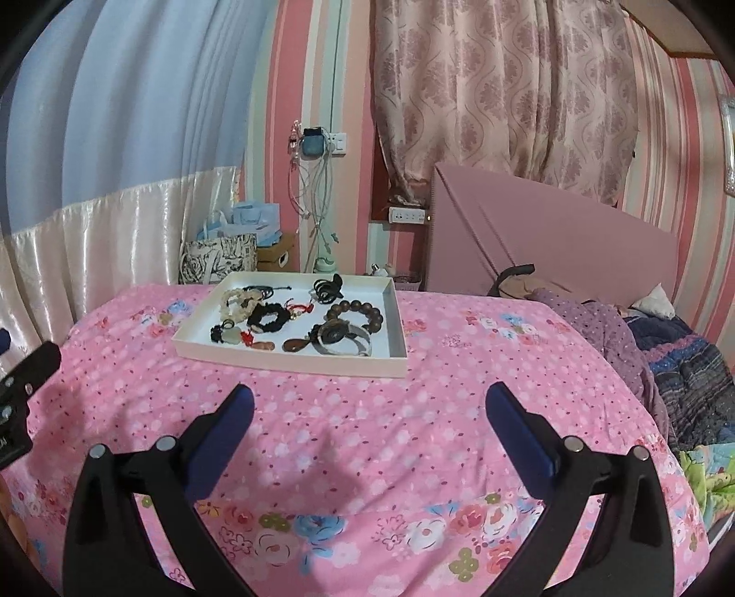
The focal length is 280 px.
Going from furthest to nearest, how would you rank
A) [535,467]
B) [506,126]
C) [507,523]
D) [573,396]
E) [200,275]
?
[506,126] → [200,275] → [573,396] → [507,523] → [535,467]

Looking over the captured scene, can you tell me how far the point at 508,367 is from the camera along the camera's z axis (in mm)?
364

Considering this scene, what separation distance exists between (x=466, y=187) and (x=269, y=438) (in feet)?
3.43

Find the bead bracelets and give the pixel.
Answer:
[354,313]

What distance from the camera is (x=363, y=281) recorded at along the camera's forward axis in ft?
1.79

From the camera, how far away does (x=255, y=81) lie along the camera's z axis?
32.46 inches

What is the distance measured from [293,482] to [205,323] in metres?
0.32

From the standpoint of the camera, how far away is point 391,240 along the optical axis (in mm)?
1170

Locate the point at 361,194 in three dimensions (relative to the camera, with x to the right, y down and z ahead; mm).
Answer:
(-28, -428, 1075)

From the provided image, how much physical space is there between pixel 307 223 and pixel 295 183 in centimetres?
17.8

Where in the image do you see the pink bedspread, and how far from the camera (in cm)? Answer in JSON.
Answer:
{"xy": [368, 436], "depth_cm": 27.0}

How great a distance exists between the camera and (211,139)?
2.438 ft

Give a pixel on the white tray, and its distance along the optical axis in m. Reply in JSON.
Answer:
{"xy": [398, 340], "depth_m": 0.397}

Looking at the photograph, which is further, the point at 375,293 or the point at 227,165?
the point at 227,165

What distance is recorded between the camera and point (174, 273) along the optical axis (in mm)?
614

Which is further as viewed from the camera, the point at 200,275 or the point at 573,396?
the point at 200,275

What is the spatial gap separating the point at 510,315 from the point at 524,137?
0.91m

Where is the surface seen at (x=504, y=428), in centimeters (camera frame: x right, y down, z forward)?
(5.0, 4.6, 8.8)

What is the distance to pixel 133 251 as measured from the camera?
51.9cm

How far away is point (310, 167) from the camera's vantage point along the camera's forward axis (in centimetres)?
102.0
